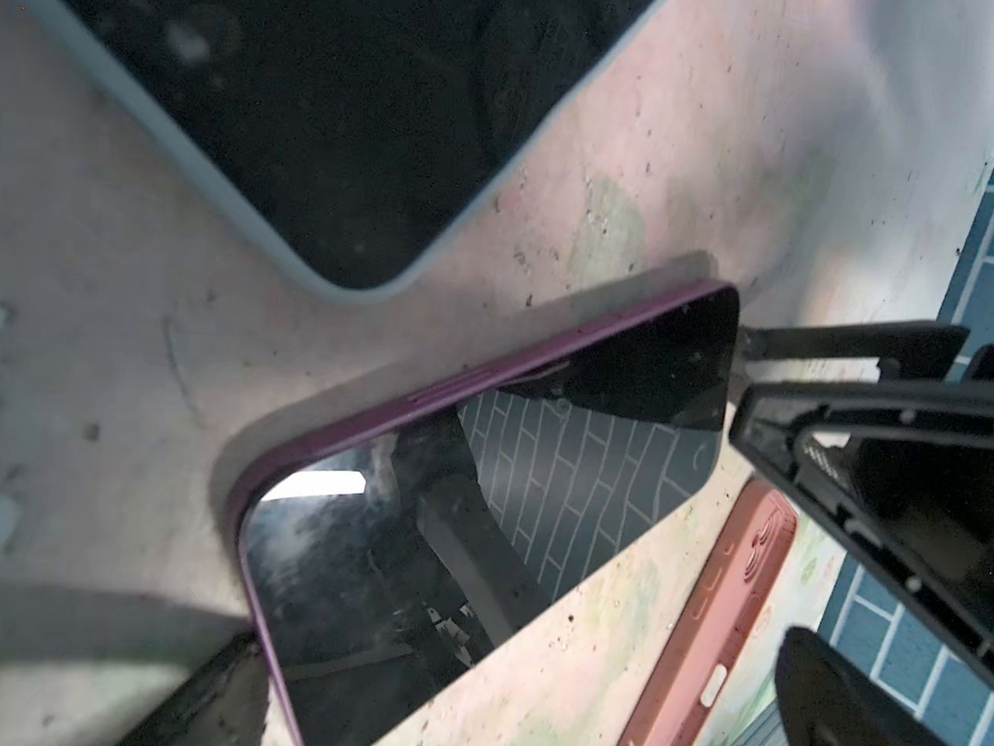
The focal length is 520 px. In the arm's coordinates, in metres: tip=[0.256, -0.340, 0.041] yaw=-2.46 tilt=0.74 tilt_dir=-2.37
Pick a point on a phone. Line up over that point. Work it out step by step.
Phone: at (477, 527)
Going straight down, the gripper lands at: (430, 569)
Offset right in the picture: about 0.012 m
Offset up in the picture: about 0.004 m
Picture right, in the arm's axes = (cos(yaw), sin(yaw)) = (cos(-2.46), sin(-2.46)) = (-0.777, -0.630)
Picture up, in the arm's axes = (-sin(yaw), cos(yaw)) = (0.630, -0.777)
Move = offset right * picture right + offset up * picture up = 0.012 * (-0.777, -0.630) + 0.004 * (0.630, -0.777) = (-0.007, -0.011) m
Target = tip + move = (0.256, -0.340) + (-0.007, -0.011) = (0.249, -0.351) m
Distance to move = sqrt((-0.007)^2 + (-0.011)^2) = 0.013 m
Lined up before the move (within 0.02 m)? 0.013 < 0.02, so yes
